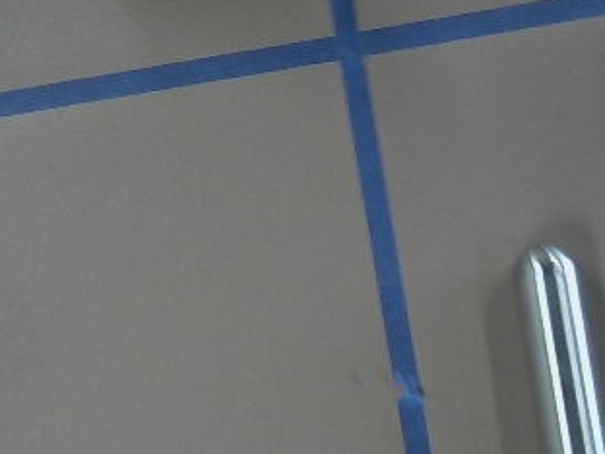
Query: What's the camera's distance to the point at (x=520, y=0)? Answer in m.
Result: About 0.357 m.
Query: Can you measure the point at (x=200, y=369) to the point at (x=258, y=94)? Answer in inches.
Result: About 4.4 in.
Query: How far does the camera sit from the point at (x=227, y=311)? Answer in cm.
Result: About 35.6 cm.
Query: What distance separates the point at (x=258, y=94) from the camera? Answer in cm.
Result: About 36.4 cm.
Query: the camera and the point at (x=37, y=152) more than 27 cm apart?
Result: Yep.
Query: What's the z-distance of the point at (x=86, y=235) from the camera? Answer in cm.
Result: About 36.5 cm.
